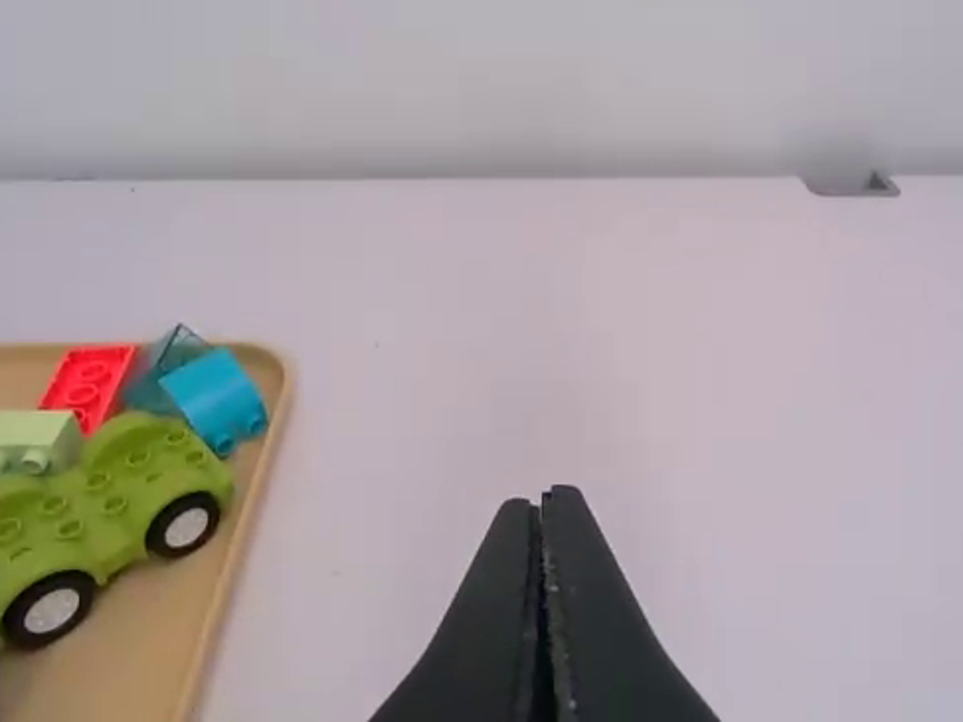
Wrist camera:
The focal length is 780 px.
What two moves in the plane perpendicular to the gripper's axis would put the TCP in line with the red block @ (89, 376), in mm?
Left 209 mm, down 135 mm

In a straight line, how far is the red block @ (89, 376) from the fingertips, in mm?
335 mm

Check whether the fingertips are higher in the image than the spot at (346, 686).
Yes

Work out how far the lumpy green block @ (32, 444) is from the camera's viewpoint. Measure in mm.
301 mm

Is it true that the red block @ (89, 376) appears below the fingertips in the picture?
No

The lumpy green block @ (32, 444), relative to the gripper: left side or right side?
Left

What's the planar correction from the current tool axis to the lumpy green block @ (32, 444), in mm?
Left 200 mm, down 127 mm

